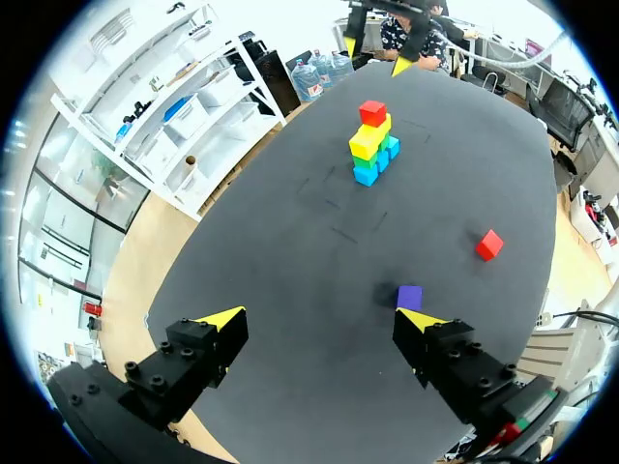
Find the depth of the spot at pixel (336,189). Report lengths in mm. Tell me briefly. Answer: I'd estimate 352 mm.
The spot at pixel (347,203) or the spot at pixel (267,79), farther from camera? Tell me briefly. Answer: It's the spot at pixel (267,79).
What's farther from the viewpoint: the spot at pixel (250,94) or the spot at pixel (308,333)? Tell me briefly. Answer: The spot at pixel (250,94) sits farther back.
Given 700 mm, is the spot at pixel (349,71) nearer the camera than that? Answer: No
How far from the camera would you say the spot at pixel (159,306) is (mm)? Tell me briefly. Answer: About 377 mm.
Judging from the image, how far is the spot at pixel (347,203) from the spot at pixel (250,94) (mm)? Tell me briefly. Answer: Approximately 1966 mm.
